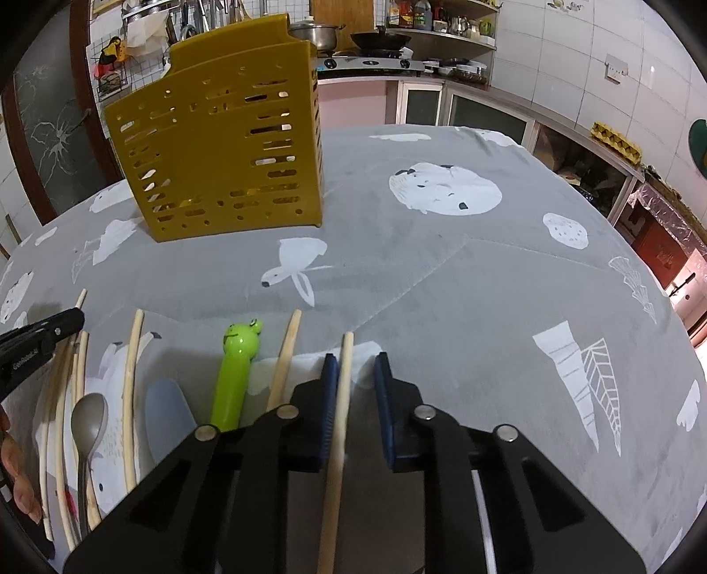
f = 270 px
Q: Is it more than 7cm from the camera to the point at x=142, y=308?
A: yes
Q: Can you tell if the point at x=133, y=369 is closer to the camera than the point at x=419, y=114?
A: yes
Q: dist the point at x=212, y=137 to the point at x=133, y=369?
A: Somewhere around 14.7cm.
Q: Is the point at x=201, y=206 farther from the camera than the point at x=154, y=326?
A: yes
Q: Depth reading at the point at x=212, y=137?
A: Depth: 13.3cm.
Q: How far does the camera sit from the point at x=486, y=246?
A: It's about 17.8cm away.
